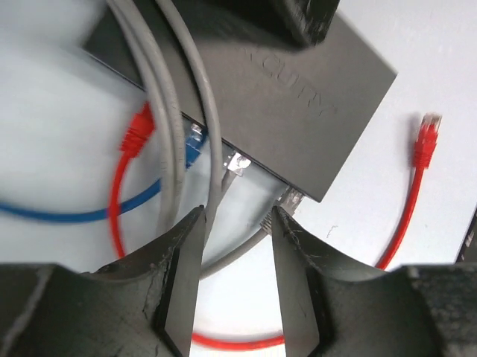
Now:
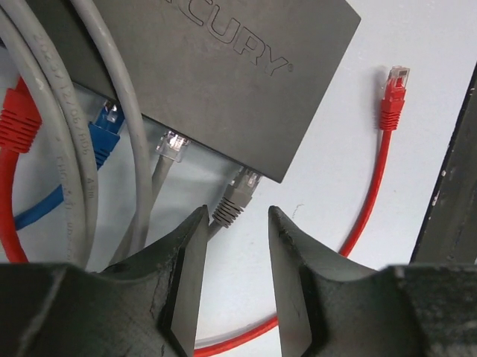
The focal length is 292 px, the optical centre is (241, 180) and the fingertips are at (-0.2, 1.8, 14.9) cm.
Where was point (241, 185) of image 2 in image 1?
[287, 201]
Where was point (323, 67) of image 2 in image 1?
[362, 111]
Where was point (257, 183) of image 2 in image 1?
[300, 201]
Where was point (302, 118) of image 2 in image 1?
[342, 151]
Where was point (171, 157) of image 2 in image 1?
[235, 171]
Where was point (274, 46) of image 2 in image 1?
[323, 93]
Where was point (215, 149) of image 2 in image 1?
[270, 168]
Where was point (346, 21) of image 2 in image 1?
[384, 76]
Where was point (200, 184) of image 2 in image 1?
[253, 197]
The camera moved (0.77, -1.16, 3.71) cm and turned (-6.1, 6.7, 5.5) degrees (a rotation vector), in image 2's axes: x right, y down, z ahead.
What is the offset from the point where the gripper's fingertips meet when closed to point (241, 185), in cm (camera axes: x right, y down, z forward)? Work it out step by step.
In image 1: (287, 201)
Lens distortion: small
With the camera's turn undone = (287, 201) rotated by (6.1, -6.7, -5.5) degrees = (253, 167)
Parallax in y = 167 − 185 = -18 px
Pixels from centre = 167 − 180 = -13 px
Depth = (focal length × move down − pixels from centre × move ahead) / parallax = (292 × (-1.16) − (-13) × 3.71) / (-18) = (-338.72 − (-48.23)) / (-18) = -290.49 / (-18) = 16.1 cm
Right of the camera = (x − centre x) × depth / focal length = (241 − 241) × 16.1 / 292 = 0.0 cm
Down from the camera = (y − centre y) × depth / focal length = (185 − 180) × 16.1 / 292 = 0.3 cm
Offset = (right, down, depth) − fingertips = (0.0, 0.3, 16.1) − (-0.2, 1.8, 14.9) = (0.2, -1.5, 1.2) cm
Is that point where the fingertips would close? no
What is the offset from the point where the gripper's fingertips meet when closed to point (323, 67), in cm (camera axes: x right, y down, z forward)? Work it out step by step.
In image 1: (362, 111)
Lens distortion: small
With the camera's turn undone = (362, 111) rotated by (6.1, -6.7, -5.5) degrees = (318, 71)
Parallax in x = 318 − 323 = -5 px, too small to triangulate
Depth by eye ≈ 15.3 cm
Right of the camera = (x − centre x) × depth / focal length = (323 − 241) × 15.3 / 292 = 4.3 cm
Down from the camera = (y − centre y) × depth / focal length = (67 − 180) × 15.3 / 292 = -5.9 cm
Offset = (right, down, depth) − fingertips = (4.3, -5.9, 15.3) − (-0.2, 1.8, 14.9) = (4.5, -7.7, 0.4) cm
Is that point where the fingertips would close? no
